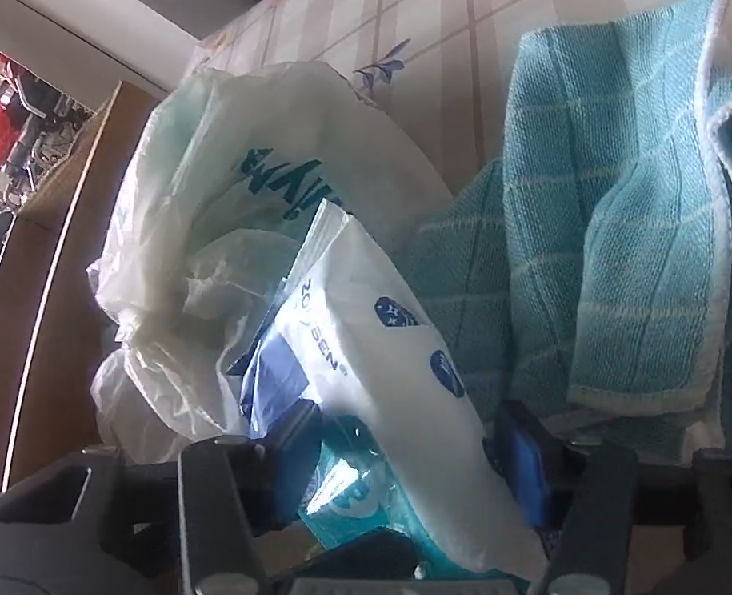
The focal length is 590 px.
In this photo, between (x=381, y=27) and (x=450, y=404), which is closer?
(x=450, y=404)

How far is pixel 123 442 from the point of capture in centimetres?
27.7

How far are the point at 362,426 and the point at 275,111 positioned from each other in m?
0.20

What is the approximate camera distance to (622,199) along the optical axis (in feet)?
0.61

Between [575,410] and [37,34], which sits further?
[37,34]

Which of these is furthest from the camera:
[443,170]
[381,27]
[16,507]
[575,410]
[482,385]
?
[381,27]

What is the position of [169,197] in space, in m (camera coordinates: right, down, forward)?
(-0.088, -0.044, 0.255)

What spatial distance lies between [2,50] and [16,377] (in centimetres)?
139.1

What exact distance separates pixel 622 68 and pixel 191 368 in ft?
0.68

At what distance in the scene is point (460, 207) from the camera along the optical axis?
0.23 metres

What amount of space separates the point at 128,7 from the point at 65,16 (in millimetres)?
228

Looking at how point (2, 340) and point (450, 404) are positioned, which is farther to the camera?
point (2, 340)

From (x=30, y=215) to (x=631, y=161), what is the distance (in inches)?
23.45

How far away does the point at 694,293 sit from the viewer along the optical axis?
0.489ft

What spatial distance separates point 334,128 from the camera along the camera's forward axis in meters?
0.27

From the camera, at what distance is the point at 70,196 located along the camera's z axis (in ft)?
1.78

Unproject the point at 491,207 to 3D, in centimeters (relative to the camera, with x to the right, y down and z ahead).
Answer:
(4.8, -3.4, 22.4)

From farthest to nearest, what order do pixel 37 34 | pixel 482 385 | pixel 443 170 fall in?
pixel 37 34 → pixel 443 170 → pixel 482 385

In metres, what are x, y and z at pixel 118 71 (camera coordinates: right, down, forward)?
(-0.790, -0.697, 1.682)

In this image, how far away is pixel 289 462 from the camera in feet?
0.34

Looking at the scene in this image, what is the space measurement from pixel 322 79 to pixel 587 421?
0.22m

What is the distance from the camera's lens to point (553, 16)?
0.28m

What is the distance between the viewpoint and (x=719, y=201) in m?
0.14
